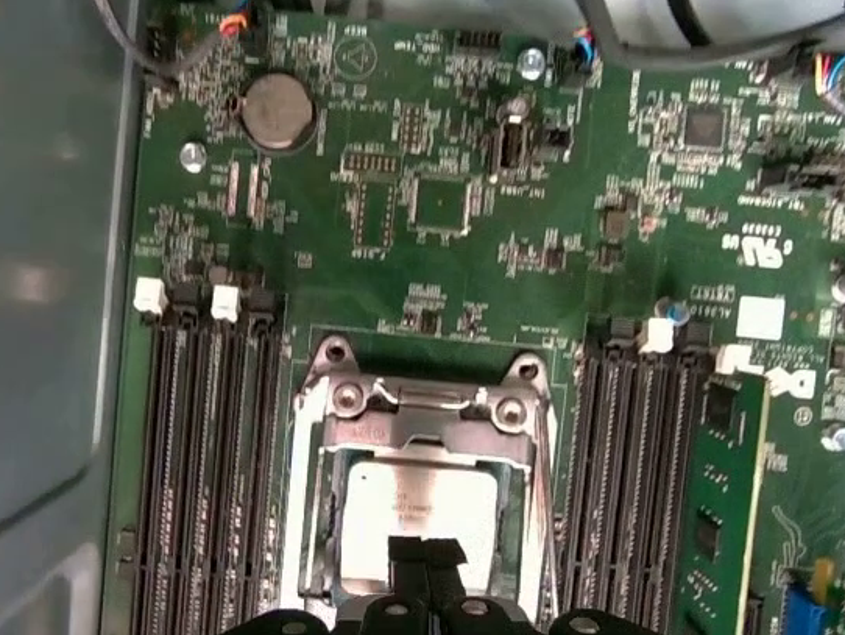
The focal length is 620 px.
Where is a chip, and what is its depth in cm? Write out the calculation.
Pixel: (702, 120)
Edges: (705, 106), (705, 148)
Span in pixels = 148 - 106 = 42 px
Actual span ~ 1.2 cm
Distance = focal length * actual span / span in pixels = 620 * 1.2 / 42 = 17.7 cm
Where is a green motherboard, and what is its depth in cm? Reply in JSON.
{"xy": [460, 214], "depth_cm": 17.8}
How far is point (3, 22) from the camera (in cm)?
11.8
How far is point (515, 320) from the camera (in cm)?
17.9
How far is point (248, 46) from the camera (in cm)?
17.7
